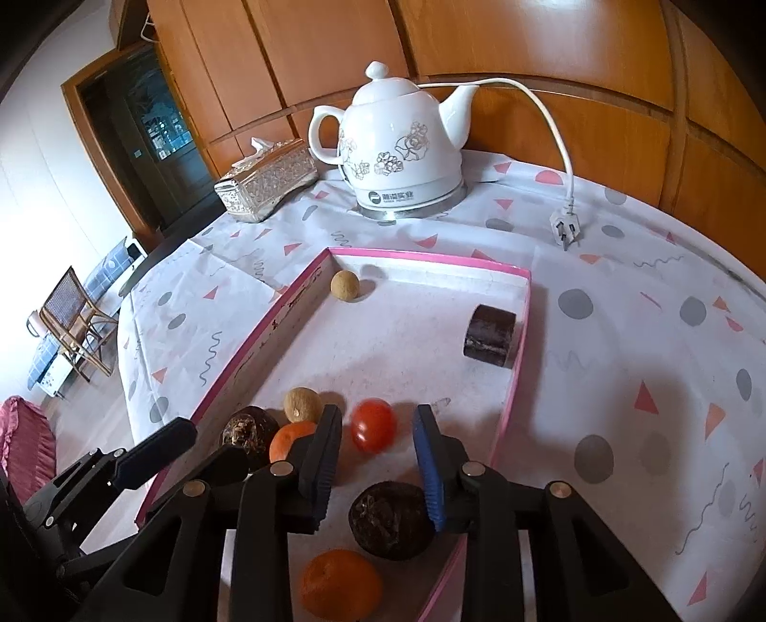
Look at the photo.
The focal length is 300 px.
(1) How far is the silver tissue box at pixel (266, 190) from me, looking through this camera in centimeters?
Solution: approx. 44.0 centimeters
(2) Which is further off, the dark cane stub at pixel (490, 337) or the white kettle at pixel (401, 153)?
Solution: the white kettle
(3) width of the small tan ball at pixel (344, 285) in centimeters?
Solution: approx. 2.5 centimeters
